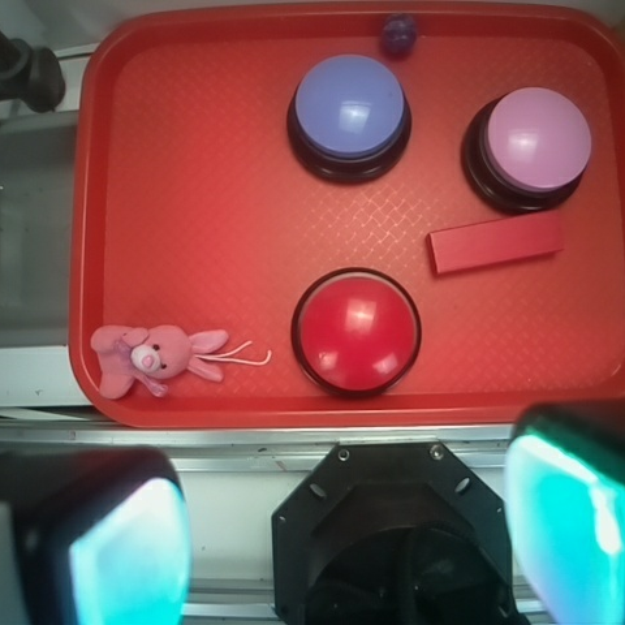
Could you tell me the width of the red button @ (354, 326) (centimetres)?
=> 8.1 centimetres
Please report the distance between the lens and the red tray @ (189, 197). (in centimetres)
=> 30.7 centimetres
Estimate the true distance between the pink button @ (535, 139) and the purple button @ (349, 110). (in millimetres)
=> 124 millimetres
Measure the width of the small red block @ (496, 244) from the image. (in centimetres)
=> 2.9 centimetres
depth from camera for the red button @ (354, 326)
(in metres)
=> 0.263 metres
